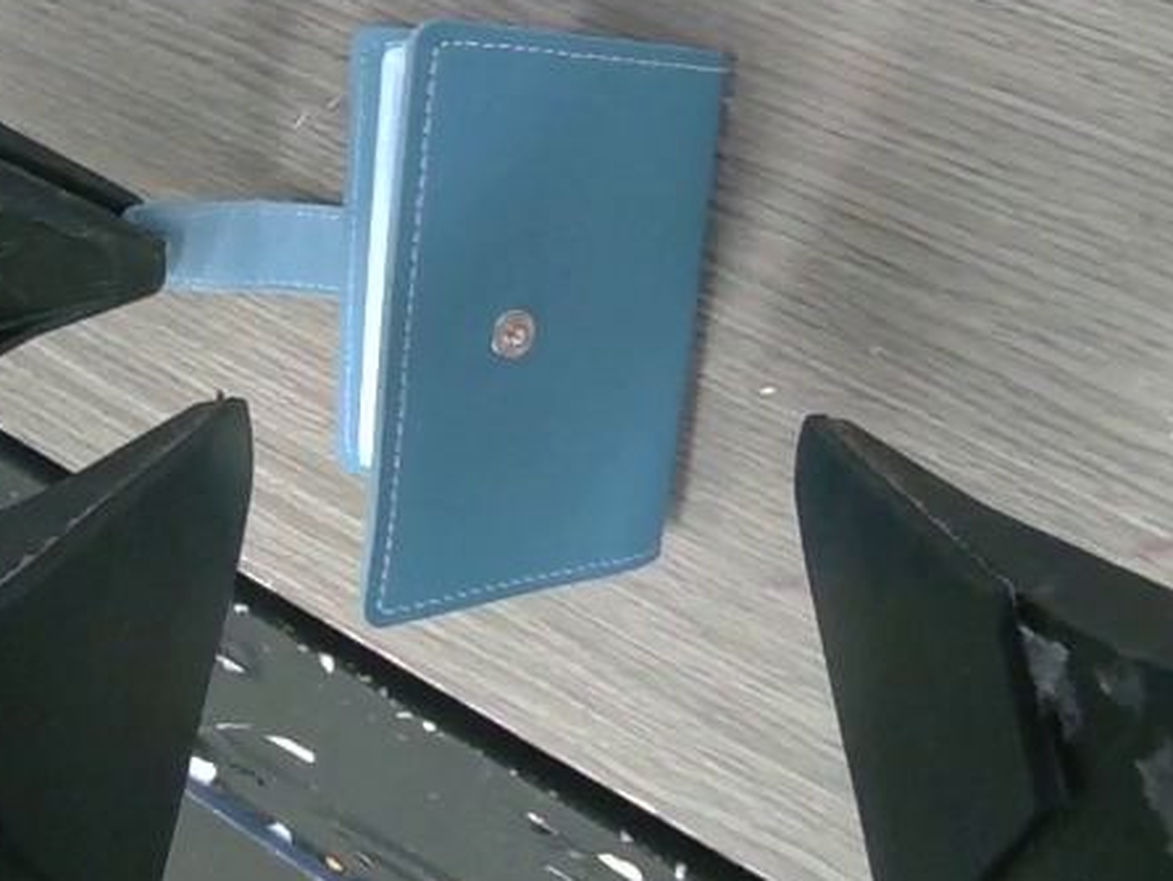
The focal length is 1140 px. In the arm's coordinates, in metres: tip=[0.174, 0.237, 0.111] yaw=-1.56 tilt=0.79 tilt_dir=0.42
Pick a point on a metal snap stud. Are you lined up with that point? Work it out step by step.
Metal snap stud: at (516, 330)
Going straight down, the gripper lands at: (683, 325)
Offset right in the image ≈ -0.019 m
Offset up in the image ≈ 0.004 m
Image right, in the arm's axes = (cos(yaw), sin(yaw)) = (cos(-1.56), sin(-1.56)) = (0.011, -1.000)
Image up, in the arm's axes = (-sin(yaw), cos(yaw)) = (1.000, 0.011)
Move = offset right × image right + offset up × image up = -0.019 × (0.011, -1.000) + 0.004 × (1.000, 0.011) = (0.004, 0.019) m
New position = tip + move = (0.174, 0.237) + (0.004, 0.019) = (0.178, 0.256) m
Length of the move = √(0.004² + 0.019²) = 0.019 m
Lined up (within 0.02 m)? 0.019 < 0.02, so yes
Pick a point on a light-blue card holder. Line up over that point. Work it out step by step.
Light-blue card holder: at (508, 245)
Going straight down, the gripper lands at: (683, 325)
Offset right in the image ≈ -0.019 m
Offset up in the image ≈ 0.020 m
Image right, in the arm's axes = (cos(yaw), sin(yaw)) = (cos(-1.56), sin(-1.56)) = (0.011, -1.000)
Image up, in the arm's axes = (-sin(yaw), cos(yaw)) = (1.000, 0.011)
Move = offset right × image right + offset up × image up = -0.019 × (0.011, -1.000) + 0.020 × (1.000, 0.011) = (0.020, 0.019) m
New position = tip + move = (0.174, 0.237) + (0.020, 0.019) = (0.194, 0.256) m
Length of the move = √(0.020² + 0.019²) = 0.028 m
Lined up already (within 0.02 m)? 0.028 ≥ 0.02, so no
